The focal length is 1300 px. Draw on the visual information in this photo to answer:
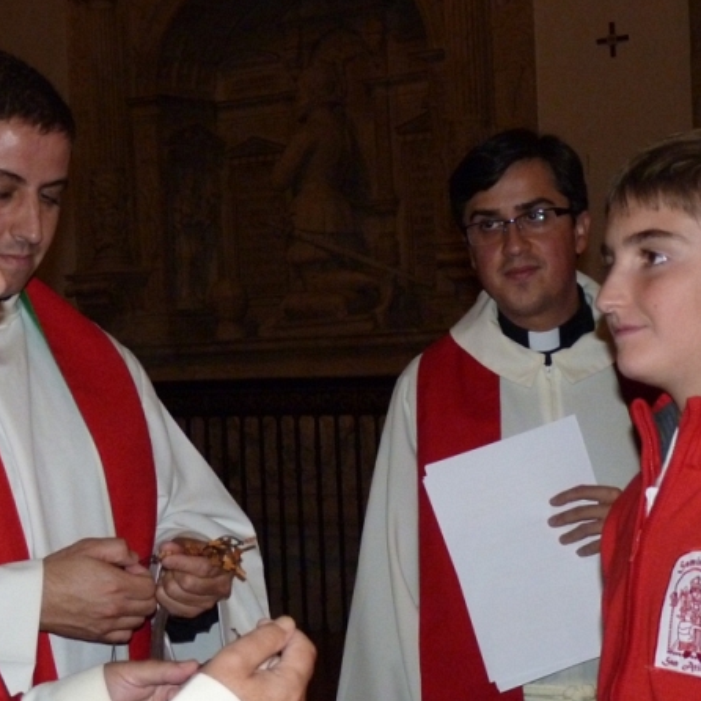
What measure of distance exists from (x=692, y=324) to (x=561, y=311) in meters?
1.26

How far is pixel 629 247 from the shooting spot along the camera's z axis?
2094 millimetres

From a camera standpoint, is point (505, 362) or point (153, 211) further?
point (153, 211)

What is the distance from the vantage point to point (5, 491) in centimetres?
253

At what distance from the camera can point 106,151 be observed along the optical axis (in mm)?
9574

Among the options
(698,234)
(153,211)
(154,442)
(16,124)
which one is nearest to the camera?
(698,234)

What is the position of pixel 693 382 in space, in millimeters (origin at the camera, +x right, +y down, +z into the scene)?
(536, 50, 2039)

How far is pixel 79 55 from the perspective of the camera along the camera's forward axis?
9676 mm

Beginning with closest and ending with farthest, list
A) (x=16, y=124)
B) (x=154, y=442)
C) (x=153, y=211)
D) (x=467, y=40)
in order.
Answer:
(x=16, y=124), (x=154, y=442), (x=467, y=40), (x=153, y=211)

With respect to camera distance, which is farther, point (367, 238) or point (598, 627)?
point (367, 238)

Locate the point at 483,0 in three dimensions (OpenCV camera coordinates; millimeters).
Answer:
(829, -2183, 8129)

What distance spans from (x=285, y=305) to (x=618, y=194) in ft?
24.9

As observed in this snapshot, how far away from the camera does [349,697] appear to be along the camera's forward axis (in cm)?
335

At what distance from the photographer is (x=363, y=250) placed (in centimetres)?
960

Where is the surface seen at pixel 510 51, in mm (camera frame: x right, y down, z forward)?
(974, -1829, 7957)

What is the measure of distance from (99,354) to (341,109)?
275 inches

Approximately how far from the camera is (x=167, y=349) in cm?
970

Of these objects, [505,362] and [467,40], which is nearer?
[505,362]

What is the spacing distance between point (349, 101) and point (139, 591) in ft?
25.3

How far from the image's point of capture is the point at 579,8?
25.2 ft

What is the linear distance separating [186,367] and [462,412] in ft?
21.3

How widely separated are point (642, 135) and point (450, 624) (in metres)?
4.81

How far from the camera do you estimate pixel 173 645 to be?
110 inches
